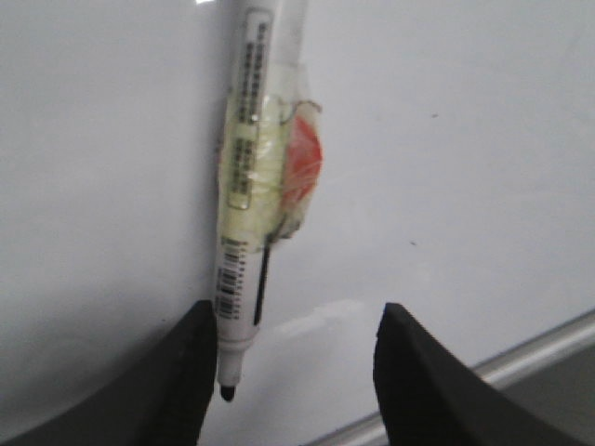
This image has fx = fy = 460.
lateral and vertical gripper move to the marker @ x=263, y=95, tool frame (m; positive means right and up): -0.007, 0.058
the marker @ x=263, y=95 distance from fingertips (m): 0.060
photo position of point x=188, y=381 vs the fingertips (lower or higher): lower
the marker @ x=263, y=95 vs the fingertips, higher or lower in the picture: higher
